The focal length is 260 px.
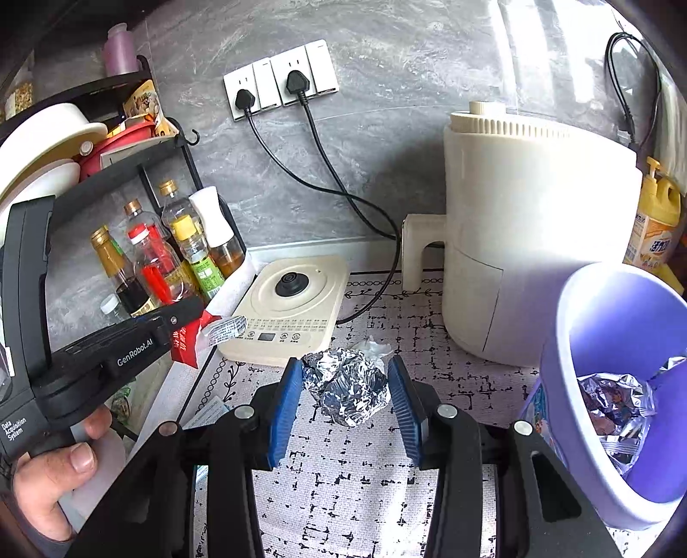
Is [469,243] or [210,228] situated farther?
[210,228]

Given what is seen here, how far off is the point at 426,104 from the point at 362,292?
0.307 meters

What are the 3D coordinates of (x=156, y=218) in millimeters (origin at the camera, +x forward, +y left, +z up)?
(405, 366, 149)

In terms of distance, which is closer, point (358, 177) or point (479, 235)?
point (479, 235)

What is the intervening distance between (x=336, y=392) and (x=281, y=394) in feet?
0.135

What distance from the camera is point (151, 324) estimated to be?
10.8 cm

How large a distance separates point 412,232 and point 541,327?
182 millimetres

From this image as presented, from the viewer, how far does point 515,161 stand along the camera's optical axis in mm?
134

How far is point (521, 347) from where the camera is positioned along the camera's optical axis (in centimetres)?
22.7

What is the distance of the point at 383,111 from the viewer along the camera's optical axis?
0.305 meters

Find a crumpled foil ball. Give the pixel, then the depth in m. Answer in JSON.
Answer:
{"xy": [346, 389], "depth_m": 0.125}

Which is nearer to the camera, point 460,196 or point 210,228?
point 460,196

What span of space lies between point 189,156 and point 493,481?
627 millimetres

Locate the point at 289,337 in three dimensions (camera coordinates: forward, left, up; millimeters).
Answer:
(334, 70, -56)

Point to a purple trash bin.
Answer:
[610, 386]

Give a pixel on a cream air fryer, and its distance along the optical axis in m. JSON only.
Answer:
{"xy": [528, 241], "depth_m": 0.161}

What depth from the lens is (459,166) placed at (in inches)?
7.05

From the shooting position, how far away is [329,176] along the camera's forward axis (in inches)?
15.22

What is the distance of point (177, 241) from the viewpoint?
37.5 cm

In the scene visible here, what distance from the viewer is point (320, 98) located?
0.304 m
